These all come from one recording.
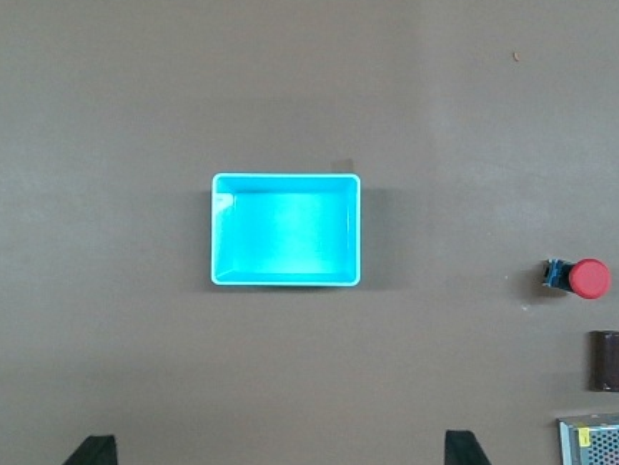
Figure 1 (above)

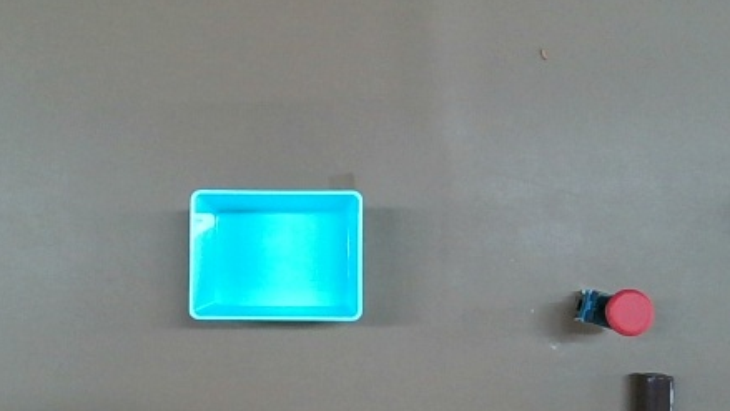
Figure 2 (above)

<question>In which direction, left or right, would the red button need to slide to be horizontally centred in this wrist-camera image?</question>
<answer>Left.</answer>
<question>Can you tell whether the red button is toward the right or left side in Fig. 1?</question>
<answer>Right.</answer>
